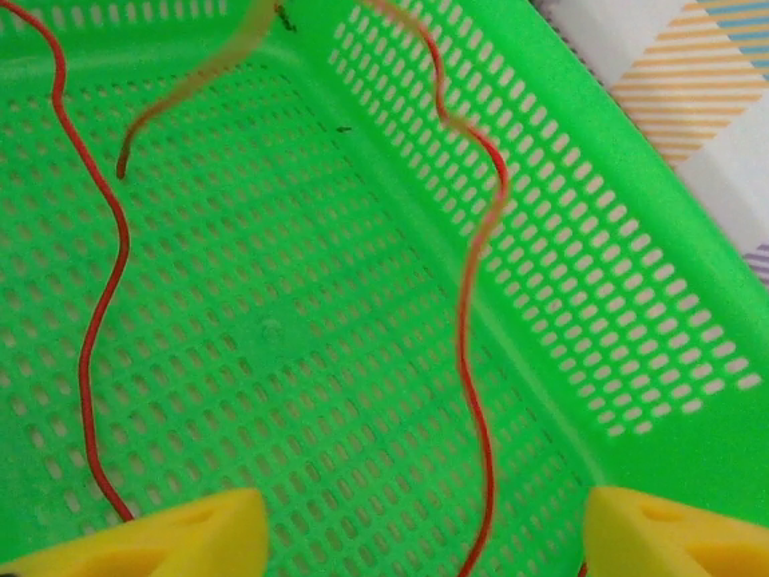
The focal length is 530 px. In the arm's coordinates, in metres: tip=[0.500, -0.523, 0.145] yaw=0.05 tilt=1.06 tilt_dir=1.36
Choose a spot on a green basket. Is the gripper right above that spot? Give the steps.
Green basket: at (274, 355)
Where the gripper would land: (293, 572)
Error right in the image: about -0.017 m
Error up in the image: about 0.076 m
Image right, in the arm's axes = (cos(yaw), sin(yaw)) = (cos(0.05), sin(0.05)) = (0.999, 0.050)
Image up, in the arm's axes = (-sin(yaw), cos(yaw)) = (-0.050, 0.999)
Move = error right * image right + error up * image up = -0.017 * (0.999, 0.050) + 0.076 * (-0.050, 0.999) = (-0.021, 0.075) m
Target = tip + move = (0.500, -0.523) + (-0.021, 0.075) = (0.479, -0.448) m
Distance to move = sqrt((-0.021)^2 + 0.075^2) = 0.078 m
Lined up (within 0.02 m)? 0.078 >= 0.02, so no
